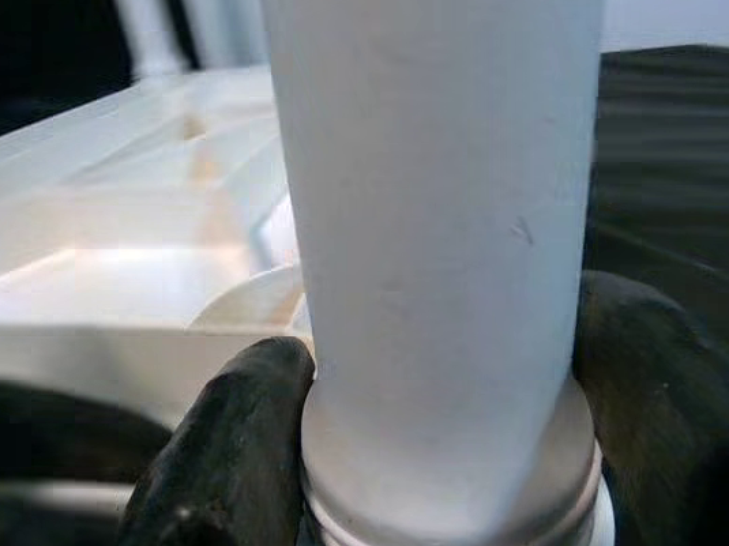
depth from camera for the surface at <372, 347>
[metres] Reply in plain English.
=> Its depth is about 0.066m.
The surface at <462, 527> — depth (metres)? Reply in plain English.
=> Roughly 0.070m.
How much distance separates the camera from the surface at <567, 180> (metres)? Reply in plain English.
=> About 0.060m.
